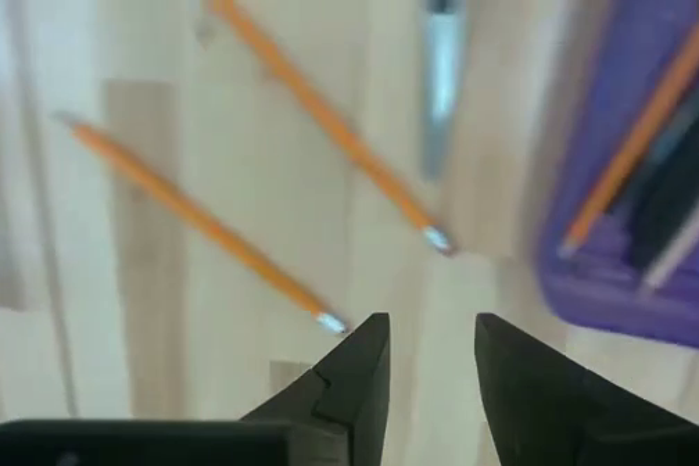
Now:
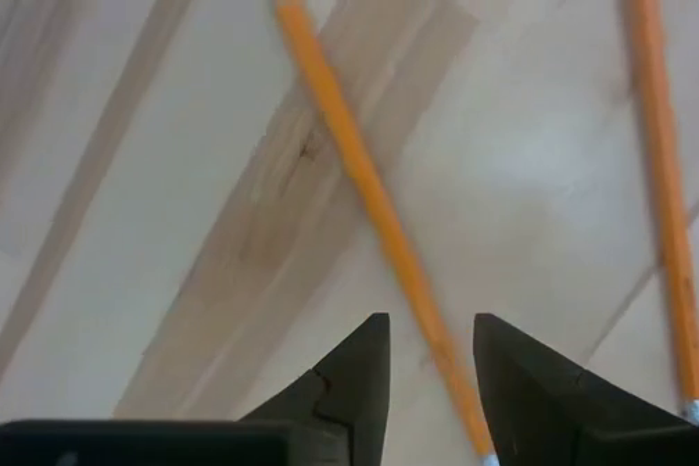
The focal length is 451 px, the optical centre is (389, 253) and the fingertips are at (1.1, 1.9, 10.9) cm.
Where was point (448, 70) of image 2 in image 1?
[176, 122]
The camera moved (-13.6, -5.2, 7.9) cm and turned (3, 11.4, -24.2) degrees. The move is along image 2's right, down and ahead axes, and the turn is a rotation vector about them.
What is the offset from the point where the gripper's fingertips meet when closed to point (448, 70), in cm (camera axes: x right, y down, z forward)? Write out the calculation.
Match in image 1: (176, 122)
Lens distortion: small
Without the rotation = (176, 122) rotated by (-3, -11.4, 24.2) degrees = (140, 32)
Parallax in x = 140 − 448 = -308 px
Pixels from centre = 140 − 389 = -249 px
Depth = (focal length × move right − pixels from centre × move ahead) ÷ parallax = (451 × (-13.6) − (-249) × 7.9) ÷ (-308) = (-6133.6 − (-1967.1)) ÷ (-308) = -4166.5 ÷ (-308) = 13.5 cm
Right of the camera = (x − centre x) × depth ÷ focal length = (448 − 389) × 13.5 ÷ 451 = 1.8 cm
Down from the camera = (y − centre y) × depth ÷ focal length = (70 − 253) × 13.5 ÷ 451 = -5.5 cm
From the fingertips = (right, down, depth) − fingertips = (1.8, -5.5, 13.5) − (1.1, 1.9, 10.9) = (0.7, -7.4, 2.6) cm
Would the fingertips close on that exact spot? no
